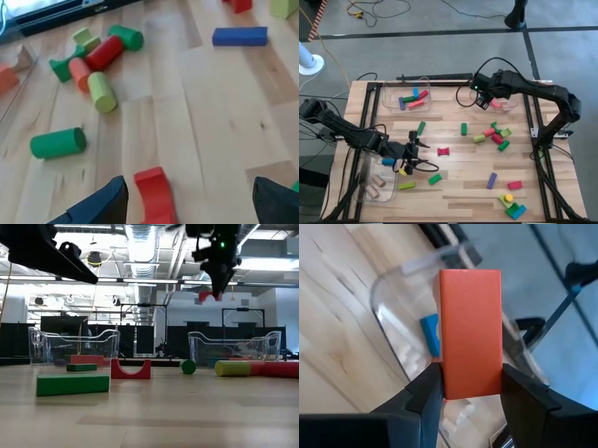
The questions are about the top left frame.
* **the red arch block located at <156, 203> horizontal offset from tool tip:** 2 centimetres left
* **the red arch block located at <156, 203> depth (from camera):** 25 centimetres
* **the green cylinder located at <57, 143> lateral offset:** 14 centimetres left
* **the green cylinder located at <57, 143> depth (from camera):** 32 centimetres
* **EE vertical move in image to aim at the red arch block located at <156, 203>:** down
